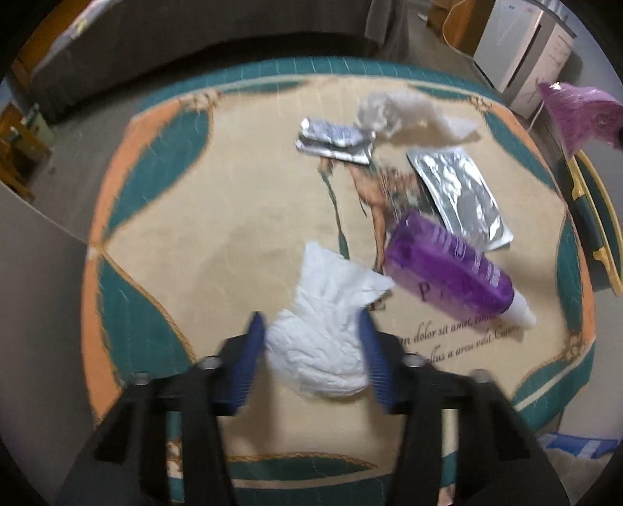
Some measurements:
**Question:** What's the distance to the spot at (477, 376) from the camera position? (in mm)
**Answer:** ~62 millimeters

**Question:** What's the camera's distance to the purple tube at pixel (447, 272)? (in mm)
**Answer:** ~115 millimeters

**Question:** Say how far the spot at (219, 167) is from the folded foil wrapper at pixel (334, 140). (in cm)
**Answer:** ~8.8 centimeters

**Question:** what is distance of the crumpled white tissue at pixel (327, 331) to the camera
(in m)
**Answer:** ~0.114 meters

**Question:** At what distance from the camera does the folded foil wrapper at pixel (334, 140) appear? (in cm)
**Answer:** ~16.0 centimeters

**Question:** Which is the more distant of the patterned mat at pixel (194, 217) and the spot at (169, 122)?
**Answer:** the spot at (169, 122)

